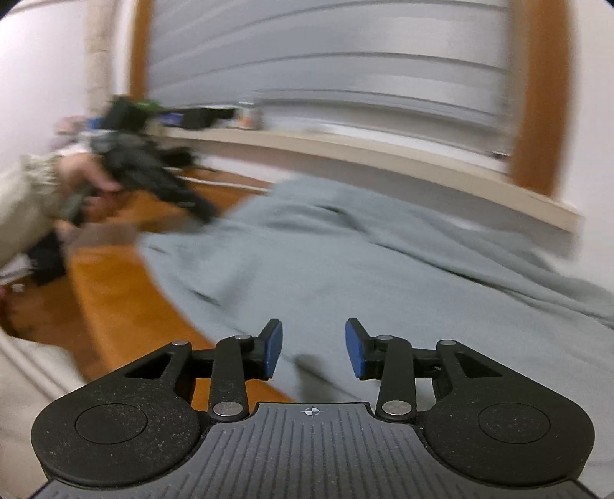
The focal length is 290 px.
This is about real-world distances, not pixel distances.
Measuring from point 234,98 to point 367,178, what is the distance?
0.424m

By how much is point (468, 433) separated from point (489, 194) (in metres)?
0.362

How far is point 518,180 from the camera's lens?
30.4cm

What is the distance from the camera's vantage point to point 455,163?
37.1cm

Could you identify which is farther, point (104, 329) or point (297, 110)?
point (297, 110)

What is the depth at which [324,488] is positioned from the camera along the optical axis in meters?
0.035

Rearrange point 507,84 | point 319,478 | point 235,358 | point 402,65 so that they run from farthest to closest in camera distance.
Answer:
1. point 402,65
2. point 507,84
3. point 235,358
4. point 319,478

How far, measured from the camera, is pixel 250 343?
0.321 feet

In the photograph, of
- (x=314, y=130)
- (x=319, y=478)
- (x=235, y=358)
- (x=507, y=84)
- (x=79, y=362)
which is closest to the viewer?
(x=319, y=478)

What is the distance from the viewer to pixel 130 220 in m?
0.411

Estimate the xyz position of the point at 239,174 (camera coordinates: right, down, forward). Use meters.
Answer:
(-0.166, -0.187, 0.603)

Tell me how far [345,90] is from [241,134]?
0.217 meters

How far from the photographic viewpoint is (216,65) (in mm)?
602

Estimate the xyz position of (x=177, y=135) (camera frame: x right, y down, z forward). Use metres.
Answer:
(-0.346, -0.314, 0.619)

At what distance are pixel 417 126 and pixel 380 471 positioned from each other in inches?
19.48

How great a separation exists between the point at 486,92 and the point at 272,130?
1.383ft

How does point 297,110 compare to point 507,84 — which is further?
point 297,110

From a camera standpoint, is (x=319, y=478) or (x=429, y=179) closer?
(x=319, y=478)

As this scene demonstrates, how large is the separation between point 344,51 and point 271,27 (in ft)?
0.665

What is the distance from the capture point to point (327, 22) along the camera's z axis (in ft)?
1.354

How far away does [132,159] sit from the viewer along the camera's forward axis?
271 mm

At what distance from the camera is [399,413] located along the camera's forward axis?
0.055 m

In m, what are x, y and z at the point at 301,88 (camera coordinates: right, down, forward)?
(-0.027, -0.349, 0.511)
